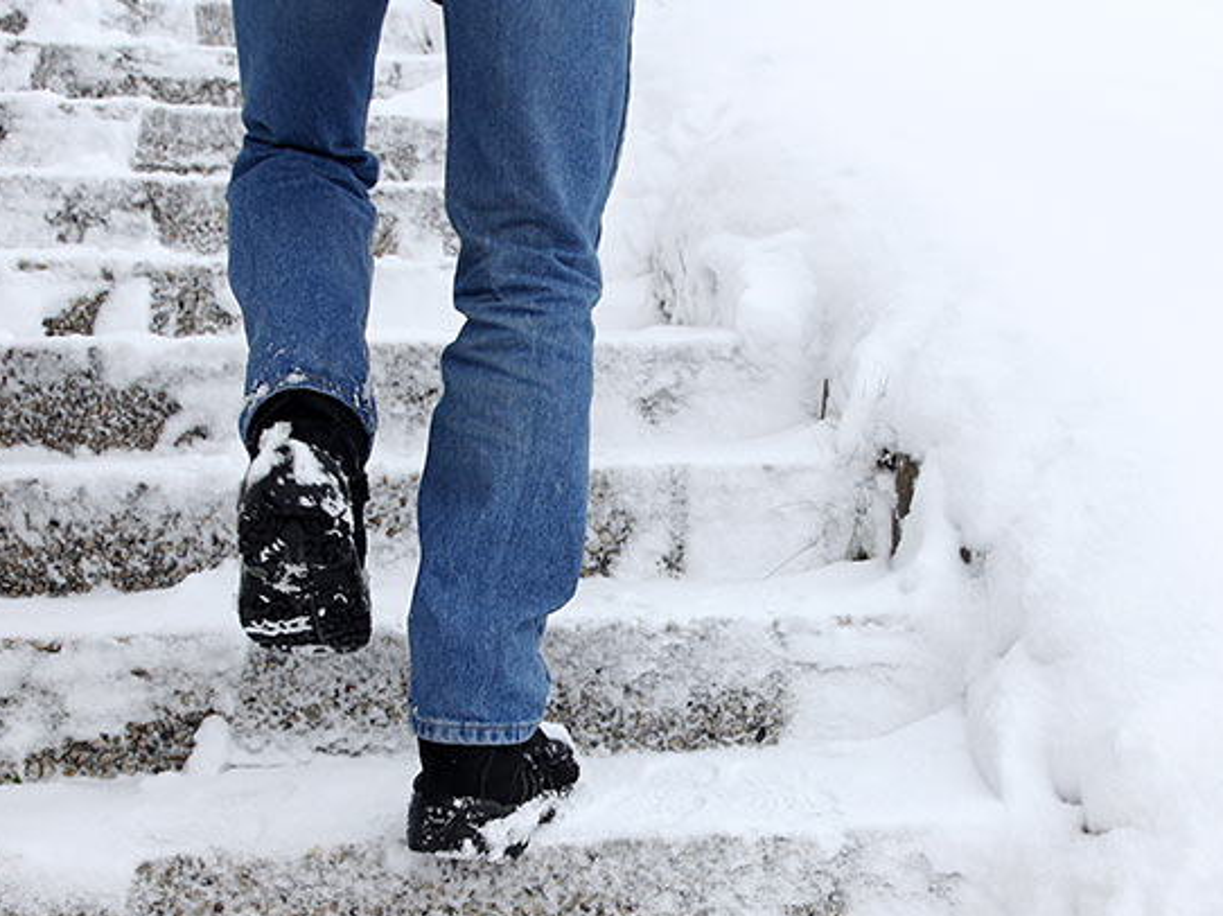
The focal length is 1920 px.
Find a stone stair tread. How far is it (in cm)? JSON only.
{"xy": [350, 811], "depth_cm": 206.7}
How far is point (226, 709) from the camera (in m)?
2.19
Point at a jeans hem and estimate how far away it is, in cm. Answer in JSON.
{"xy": [310, 386], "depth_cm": 194.2}
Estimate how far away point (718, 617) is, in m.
2.25
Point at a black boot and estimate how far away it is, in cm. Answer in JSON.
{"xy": [303, 526], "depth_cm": 187.8}
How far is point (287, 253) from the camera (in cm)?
198.2
